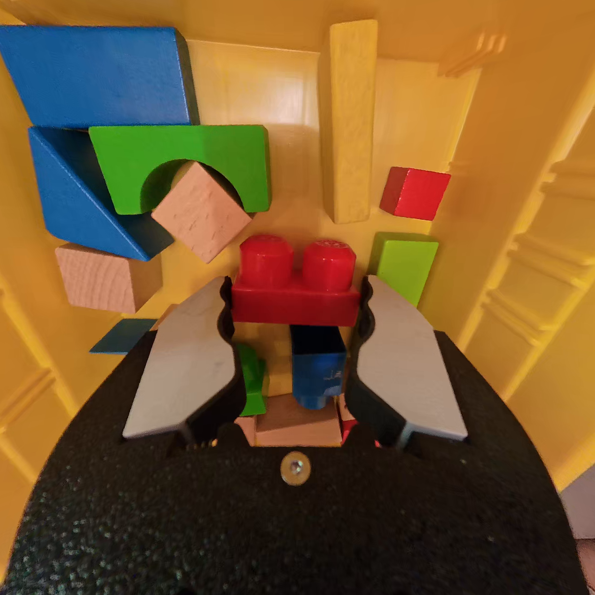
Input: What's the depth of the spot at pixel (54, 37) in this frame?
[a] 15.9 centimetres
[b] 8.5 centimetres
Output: [b]
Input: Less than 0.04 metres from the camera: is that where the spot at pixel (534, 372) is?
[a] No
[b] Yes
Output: [a]
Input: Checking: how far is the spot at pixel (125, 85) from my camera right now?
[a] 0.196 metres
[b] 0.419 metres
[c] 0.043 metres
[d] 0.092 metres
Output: [d]
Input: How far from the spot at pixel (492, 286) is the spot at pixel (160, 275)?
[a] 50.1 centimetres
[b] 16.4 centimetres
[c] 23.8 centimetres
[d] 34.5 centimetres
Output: [b]
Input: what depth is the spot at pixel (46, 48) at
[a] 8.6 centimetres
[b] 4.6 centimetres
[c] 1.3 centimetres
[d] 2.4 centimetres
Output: [a]
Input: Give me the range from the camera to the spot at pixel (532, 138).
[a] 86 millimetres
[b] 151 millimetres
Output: [a]
